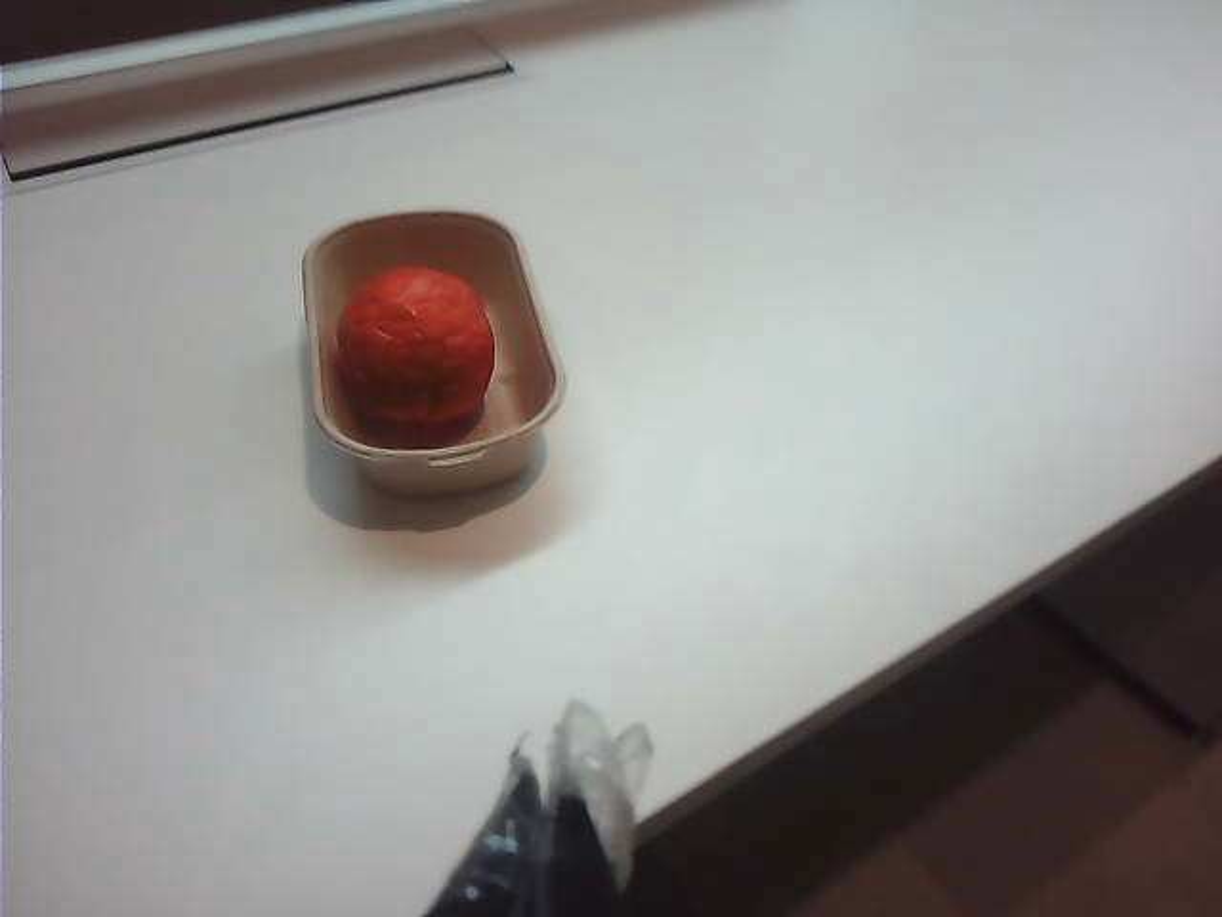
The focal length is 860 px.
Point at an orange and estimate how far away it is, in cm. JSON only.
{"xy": [413, 346], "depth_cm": 38.7}
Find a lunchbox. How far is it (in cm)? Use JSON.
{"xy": [541, 413], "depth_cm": 38.1}
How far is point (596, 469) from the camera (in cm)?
42.9
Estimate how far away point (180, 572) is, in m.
0.376
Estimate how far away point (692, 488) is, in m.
0.423
